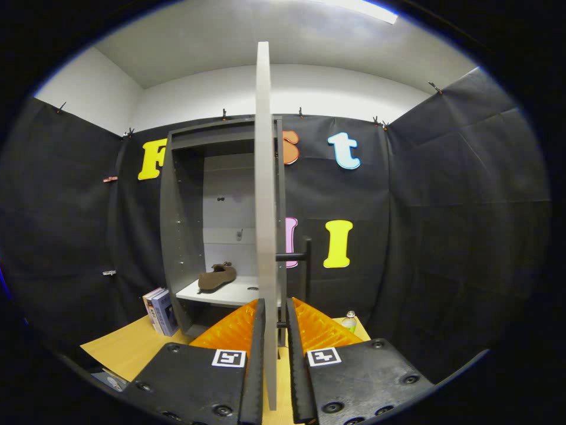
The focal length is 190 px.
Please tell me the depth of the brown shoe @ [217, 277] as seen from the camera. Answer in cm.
Somewhere near 56.3 cm.
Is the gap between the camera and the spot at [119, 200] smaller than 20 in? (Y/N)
N
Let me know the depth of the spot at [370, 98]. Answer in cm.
About 101.8 cm from the camera.
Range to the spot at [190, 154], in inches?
Estimated at 25.2 in.
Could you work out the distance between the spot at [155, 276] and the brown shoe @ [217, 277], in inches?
It comes to 23.6 in.
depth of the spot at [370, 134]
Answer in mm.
Depth: 981 mm.
